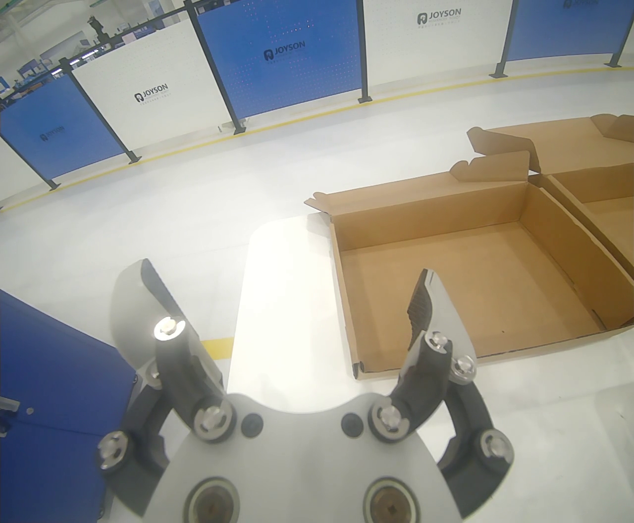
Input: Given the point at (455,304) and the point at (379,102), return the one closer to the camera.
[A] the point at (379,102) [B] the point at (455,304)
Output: B
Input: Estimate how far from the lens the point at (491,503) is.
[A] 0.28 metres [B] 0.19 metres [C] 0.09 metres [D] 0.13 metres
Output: B
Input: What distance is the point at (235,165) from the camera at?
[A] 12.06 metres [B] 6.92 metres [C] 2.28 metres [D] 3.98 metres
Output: C
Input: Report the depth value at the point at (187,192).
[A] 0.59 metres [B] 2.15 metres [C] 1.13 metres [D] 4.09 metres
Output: B
